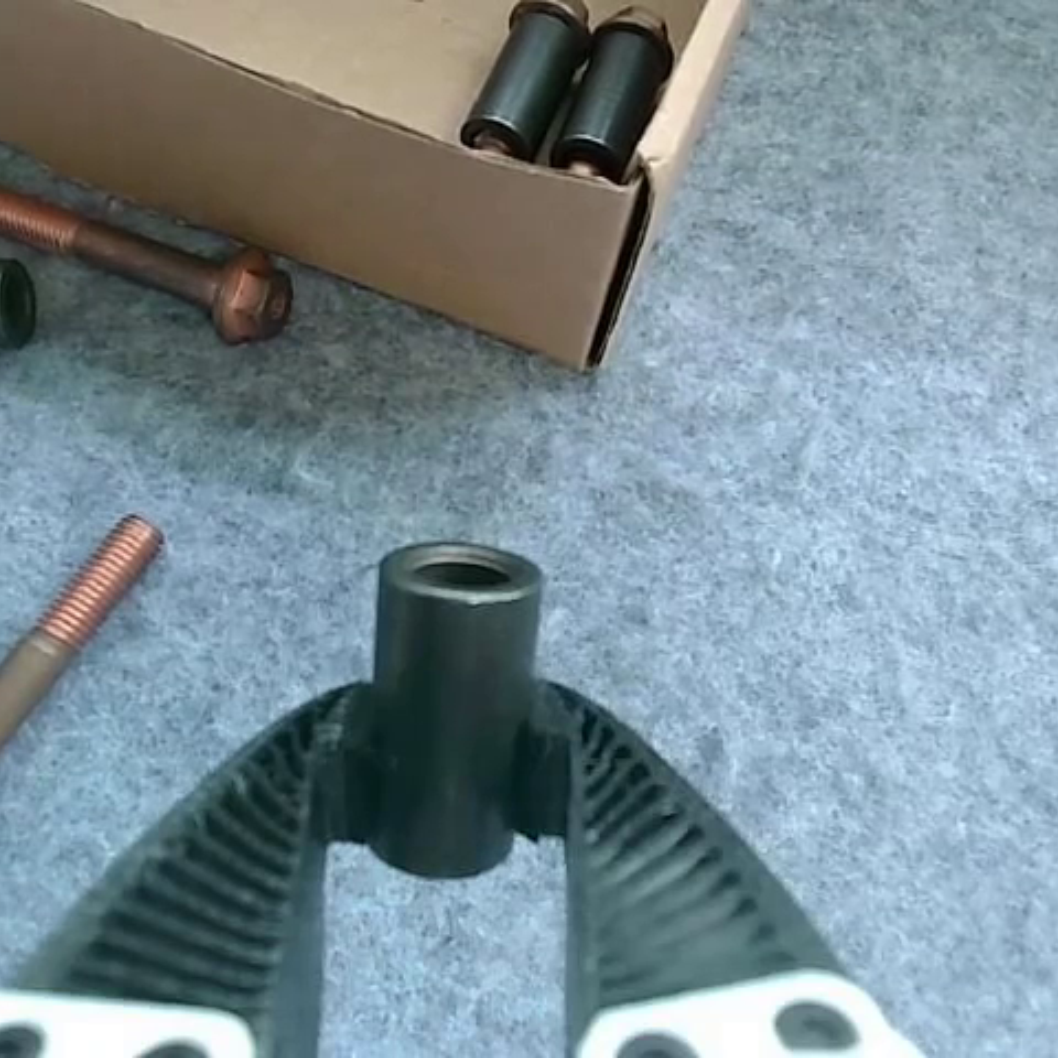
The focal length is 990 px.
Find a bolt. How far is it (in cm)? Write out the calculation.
Position in the image: (245, 292)
Edges: (19, 192), (286, 316)
Size in pixels = √((286 − 19)² + (316 − 192)²) = 294 px
Real size ≈ 6.4 cm
Distance = focal length × real size ÷ size in pixels = 990 × 6.4 ÷ 294 = 21.6 cm
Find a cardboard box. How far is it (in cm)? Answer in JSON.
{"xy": [289, 126], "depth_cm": 17.7}
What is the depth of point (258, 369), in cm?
22.2
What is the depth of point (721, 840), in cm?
9.7
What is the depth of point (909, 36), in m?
0.273
